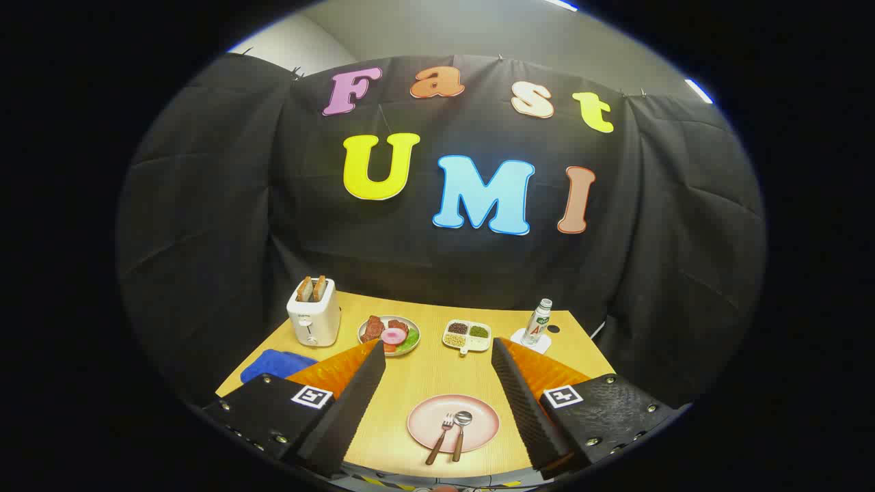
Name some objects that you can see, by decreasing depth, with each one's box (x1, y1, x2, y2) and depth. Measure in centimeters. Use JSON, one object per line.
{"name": "colorful letter", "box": [343, 133, 420, 200], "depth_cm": 77.2}
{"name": "colorful letter", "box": [433, 155, 535, 235], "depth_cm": 77.1}
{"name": "colorful letter", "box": [557, 166, 595, 234], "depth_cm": 74.2}
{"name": "plate of food", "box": [442, 319, 492, 357], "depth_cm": 70.2}
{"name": "white divided food tray", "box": [442, 319, 492, 357], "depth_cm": 66.7}
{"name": "colorful letter", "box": [511, 81, 554, 118], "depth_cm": 64.3}
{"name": "plate of food", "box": [358, 315, 420, 357], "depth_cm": 63.7}
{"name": "white bottle", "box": [521, 299, 552, 346], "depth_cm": 63.4}
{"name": "bread slice", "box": [296, 276, 313, 302], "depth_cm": 54.0}
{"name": "white toaster", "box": [287, 279, 340, 346], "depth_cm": 49.8}

